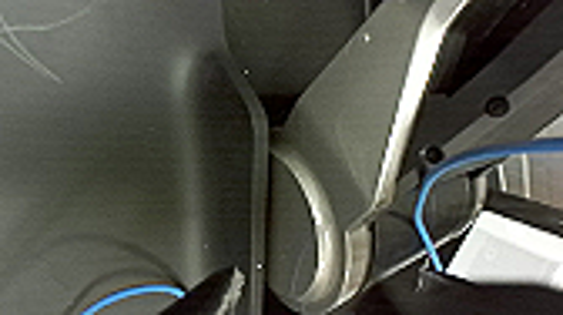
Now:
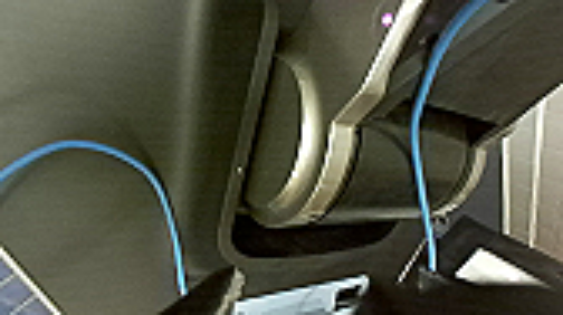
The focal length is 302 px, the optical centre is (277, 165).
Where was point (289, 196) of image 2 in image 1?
[318, 293]
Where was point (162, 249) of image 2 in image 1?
out of view
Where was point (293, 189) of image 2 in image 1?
[320, 288]
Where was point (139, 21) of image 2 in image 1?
[127, 155]
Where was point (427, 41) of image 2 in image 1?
[427, 154]
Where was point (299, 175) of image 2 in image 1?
[324, 278]
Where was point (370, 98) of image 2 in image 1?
[379, 206]
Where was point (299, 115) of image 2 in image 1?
[311, 222]
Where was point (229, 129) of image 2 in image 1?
[241, 230]
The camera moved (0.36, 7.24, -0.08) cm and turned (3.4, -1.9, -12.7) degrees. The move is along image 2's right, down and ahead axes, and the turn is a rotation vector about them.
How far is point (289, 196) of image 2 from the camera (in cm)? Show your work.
Match in image 1: (318, 293)
Lens distortion: small
Without the rotation = (318, 293) rotated by (-3.4, 1.9, 12.7) degrees = (297, 322)
Disparity in y = 322 - 196 = 126 px
Pixels from centre = 322 - 165 = 157 px
Depth = (focal length · move down - pixels from centre · move ahead) / disparity = (302 · 7.24 - 157 · (-0.08)) / 126 = (2186.48 - (-12.56)) / 126 = 2199.04 / 126 = 17.5 cm
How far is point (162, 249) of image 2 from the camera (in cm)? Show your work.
Match in image 1: out of view, so can't triangulate
Depth ≈ 21.7 cm
